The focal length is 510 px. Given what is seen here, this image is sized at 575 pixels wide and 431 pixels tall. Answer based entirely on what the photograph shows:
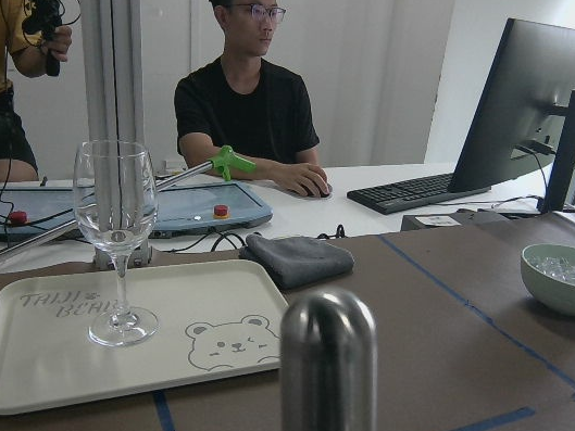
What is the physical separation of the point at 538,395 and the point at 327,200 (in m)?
0.841

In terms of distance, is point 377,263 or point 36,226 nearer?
point 377,263

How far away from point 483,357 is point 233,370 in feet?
0.882

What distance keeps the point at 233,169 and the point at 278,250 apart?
0.685 meters

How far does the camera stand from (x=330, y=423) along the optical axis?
10.9 cm

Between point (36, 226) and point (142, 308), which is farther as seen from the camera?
point (36, 226)

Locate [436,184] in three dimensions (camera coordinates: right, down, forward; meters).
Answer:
(0.422, -0.089, 1.436)

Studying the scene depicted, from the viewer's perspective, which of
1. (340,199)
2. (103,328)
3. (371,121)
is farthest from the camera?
(371,121)

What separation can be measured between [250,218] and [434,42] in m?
1.614

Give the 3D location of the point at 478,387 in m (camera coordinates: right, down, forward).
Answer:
(0.188, 0.169, 0.490)

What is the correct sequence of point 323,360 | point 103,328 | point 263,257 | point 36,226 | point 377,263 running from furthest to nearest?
point 36,226 → point 377,263 → point 263,257 → point 103,328 → point 323,360

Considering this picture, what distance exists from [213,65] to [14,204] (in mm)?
826

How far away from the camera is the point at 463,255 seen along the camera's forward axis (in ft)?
2.559

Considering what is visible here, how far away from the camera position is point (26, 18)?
1.121 metres

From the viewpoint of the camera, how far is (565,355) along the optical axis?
0.551m

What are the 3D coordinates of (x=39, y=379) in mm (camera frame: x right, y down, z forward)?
(-223, 148, 452)

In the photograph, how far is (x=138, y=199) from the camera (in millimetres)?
464

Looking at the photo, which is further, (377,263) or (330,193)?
(330,193)

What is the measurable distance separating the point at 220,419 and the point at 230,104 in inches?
51.37

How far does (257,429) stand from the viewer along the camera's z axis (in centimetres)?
41.8

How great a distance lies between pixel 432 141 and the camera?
238.2 cm

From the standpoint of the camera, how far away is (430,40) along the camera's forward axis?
90.24 inches

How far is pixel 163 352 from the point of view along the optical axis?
1.651ft
